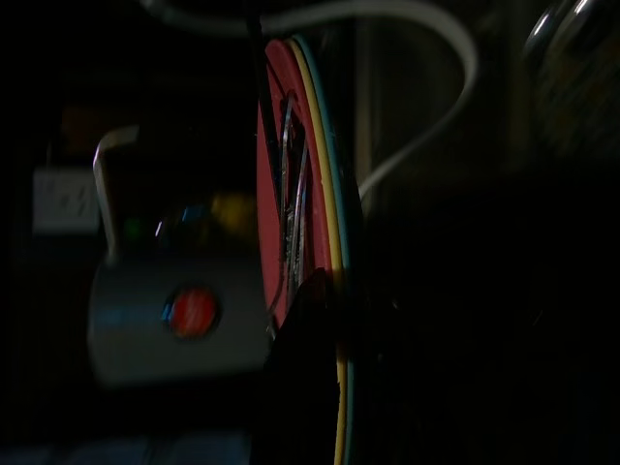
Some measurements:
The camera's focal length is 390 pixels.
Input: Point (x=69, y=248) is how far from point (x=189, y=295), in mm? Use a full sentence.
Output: The distance separating point (x=189, y=295) and point (x=69, y=248) is roughly 265 mm.
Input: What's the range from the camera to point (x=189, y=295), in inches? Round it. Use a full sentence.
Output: The depth of point (x=189, y=295) is 13 in.
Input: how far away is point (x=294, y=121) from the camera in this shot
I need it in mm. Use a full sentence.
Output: The depth of point (x=294, y=121) is 151 mm.
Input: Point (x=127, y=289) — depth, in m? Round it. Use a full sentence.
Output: In this image, the depth of point (x=127, y=289) is roughly 0.33 m.
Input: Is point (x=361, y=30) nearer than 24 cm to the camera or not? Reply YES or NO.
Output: NO
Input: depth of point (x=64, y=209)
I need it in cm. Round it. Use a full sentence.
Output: The camera is separated from point (x=64, y=209) by 50 cm.
